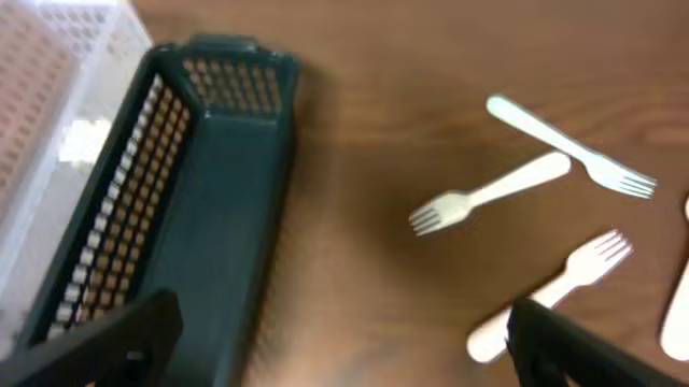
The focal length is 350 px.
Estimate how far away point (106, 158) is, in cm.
23.8
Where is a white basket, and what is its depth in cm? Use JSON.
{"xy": [75, 42], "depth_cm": 35.7}
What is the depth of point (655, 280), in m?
0.286
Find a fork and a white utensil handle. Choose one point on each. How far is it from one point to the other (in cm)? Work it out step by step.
Fork: at (620, 178), depth: about 31.4 cm
White utensil handle: at (551, 166), depth: about 32.1 cm
Gap in the image plane: about 6.0 cm
Depth gap = 32.1 - 31.4 = 0.7 cm
Distance = sqrt(gap in the image plane^2 + depth gap^2) = sqrt(6.0^2 + 0.7^2) = 6.0 cm
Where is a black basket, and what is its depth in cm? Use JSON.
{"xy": [170, 229], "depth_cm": 30.9}
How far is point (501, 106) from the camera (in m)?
0.341
